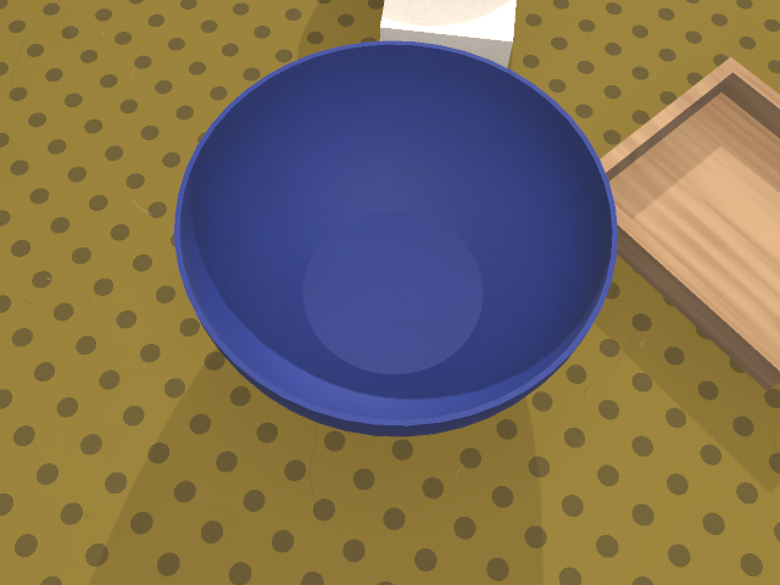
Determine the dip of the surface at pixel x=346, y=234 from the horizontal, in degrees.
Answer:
0°
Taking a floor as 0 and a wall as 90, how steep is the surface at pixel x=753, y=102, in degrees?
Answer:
90°
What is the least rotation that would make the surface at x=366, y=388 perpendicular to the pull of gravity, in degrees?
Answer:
37°
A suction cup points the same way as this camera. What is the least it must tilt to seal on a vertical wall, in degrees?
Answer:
65°
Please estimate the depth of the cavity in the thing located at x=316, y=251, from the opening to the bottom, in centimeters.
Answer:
5cm
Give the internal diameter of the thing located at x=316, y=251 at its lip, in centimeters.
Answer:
13cm
